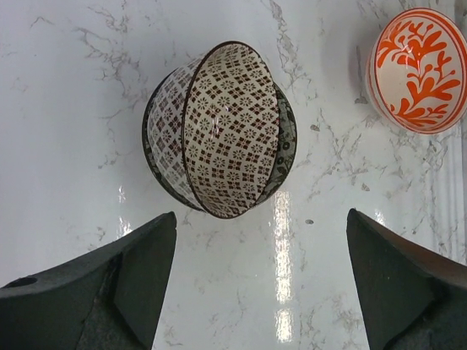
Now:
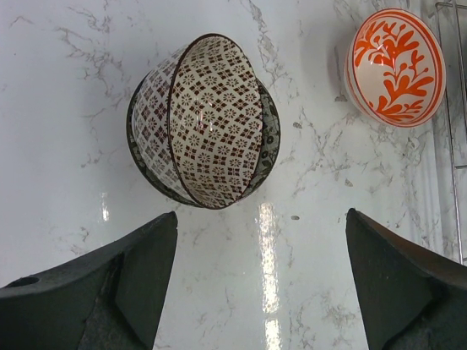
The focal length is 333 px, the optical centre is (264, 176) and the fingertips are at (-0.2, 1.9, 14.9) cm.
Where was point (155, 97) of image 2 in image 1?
[170, 109]
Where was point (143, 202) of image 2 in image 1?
[158, 205]
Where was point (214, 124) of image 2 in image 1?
[229, 128]
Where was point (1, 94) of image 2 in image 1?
[22, 95]
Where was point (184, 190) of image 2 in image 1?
[197, 202]
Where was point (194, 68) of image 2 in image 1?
[211, 72]
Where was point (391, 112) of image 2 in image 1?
[413, 115]
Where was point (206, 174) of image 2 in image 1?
[220, 179]
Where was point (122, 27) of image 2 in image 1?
[139, 26]
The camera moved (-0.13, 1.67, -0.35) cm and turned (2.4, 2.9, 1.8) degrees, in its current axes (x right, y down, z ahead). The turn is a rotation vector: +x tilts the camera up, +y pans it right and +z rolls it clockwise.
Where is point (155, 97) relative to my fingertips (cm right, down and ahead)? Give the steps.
Same point in image 1: (170, 109)
Lens distortion: small
Corrected for the turn = (170, 109) rotated by (-2.4, -2.9, -1.8) degrees = (150, 126)
Disparity in y = 126 - 97 = 29 px
Pixels from centre = 126 - 176 = -50 px
Depth = (focal length × move down - pixels from centre × move ahead) / disparity = (333 × 1.67 - (-50) × (-0.35)) / 29 = (556.11 - 17.5) / 29 = 538.61 / 29 = 18.6 cm
Right of the camera = (x - centre x) × depth / focal length = (155 - 264) × 18.6 / 333 = -6.1 cm
Down from the camera = (y - centre y) × depth / focal length = (97 - 176) × 18.6 / 333 = -4.4 cm
Offset = (right, down, depth) - fingertips = (-6.1, -4.4, 18.6) - (-0.2, 1.9, 14.9) = (-5.9, -6.3, 3.7) cm
Between the fingers? no
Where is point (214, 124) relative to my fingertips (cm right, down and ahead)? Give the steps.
Same point in image 1: (229, 128)
Lens distortion: small
Corrected for the turn = (229, 128) rotated by (-2.4, -2.9, -1.8) degrees = (211, 143)
Disparity in y = 143 - 124 = 19 px
Pixels from centre = 143 - 176 = -33 px
Depth = (focal length × move down - pixels from centre × move ahead) / disparity = (333 × 1.67 - (-33) × (-0.35)) / 19 = (556.11 - 11.55) / 19 = 544.56 / 19 = 28.7 cm
Right of the camera = (x - centre x) × depth / focal length = (214 - 264) × 28.7 / 333 = -4.3 cm
Down from the camera = (y - centre y) × depth / focal length = (124 - 176) × 28.7 / 333 = -4.5 cm
Offset = (right, down, depth) - fingertips = (-4.3, -4.5, 28.7) - (-0.2, 1.9, 14.9) = (-4.1, -6.4, 13.8) cm
Between the fingers? no
